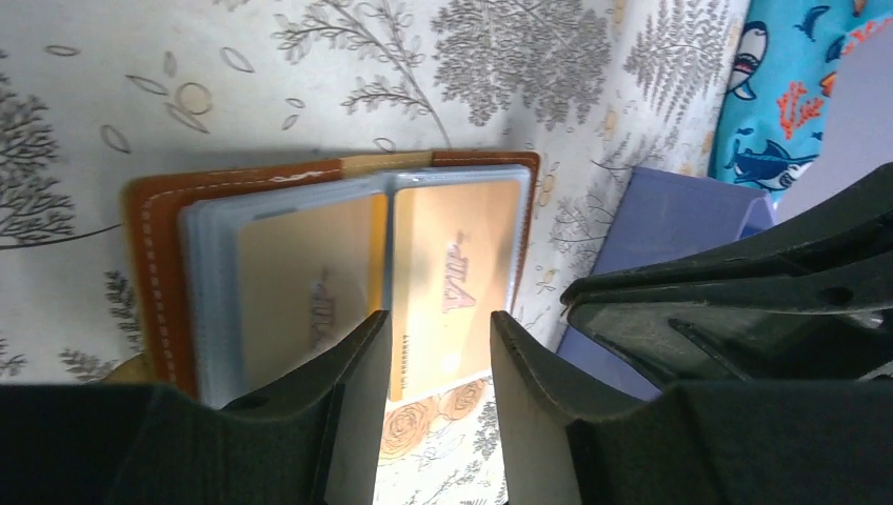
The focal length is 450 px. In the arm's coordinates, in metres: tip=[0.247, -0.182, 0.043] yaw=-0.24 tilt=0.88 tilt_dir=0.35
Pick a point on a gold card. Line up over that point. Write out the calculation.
Gold card: at (454, 220)
Going straight down, the gripper lands at: (414, 299)
Gap right in the picture ~ 0.018 m
Gap up in the picture ~ 0.025 m
Picture right, in the arm's axes = (cos(yaw), sin(yaw)) = (cos(-0.24), sin(-0.24)) = (0.971, -0.238)
Picture up, in the arm's axes = (-sin(yaw), cos(yaw)) = (0.238, 0.971)
Move = gap right * picture right + gap up * picture up = 0.018 * (0.971, -0.238) + 0.025 * (0.238, 0.971) = (0.023, 0.020) m
Goal = tip + move = (0.247, -0.182) + (0.023, 0.020) = (0.270, -0.162) m
Length of the move = sqrt(0.023**2 + 0.020**2) = 0.030 m
Lined up before the move (within 0.02 m)? 0.030 >= 0.02, so no
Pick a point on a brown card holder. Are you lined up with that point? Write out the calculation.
Brown card holder: at (156, 197)
Going straight down, the gripper lands at: (414, 299)
Gap right in the picture ~ -0.066 m
Gap up in the picture ~ 0.048 m
Picture right, in the arm's axes = (cos(yaw), sin(yaw)) = (cos(-0.24), sin(-0.24)) = (0.971, -0.238)
Picture up, in the arm's axes = (-sin(yaw), cos(yaw)) = (0.238, 0.971)
Move = gap right * picture right + gap up * picture up = -0.066 * (0.971, -0.238) + 0.048 * (0.238, 0.971) = (-0.053, 0.062) m
Goal = tip + move = (0.247, -0.182) + (-0.053, 0.062) = (0.194, -0.120) m
Length of the move = sqrt((-0.053)**2 + 0.062**2) = 0.082 m
Lined up (within 0.02 m)? 0.082 >= 0.02, so no
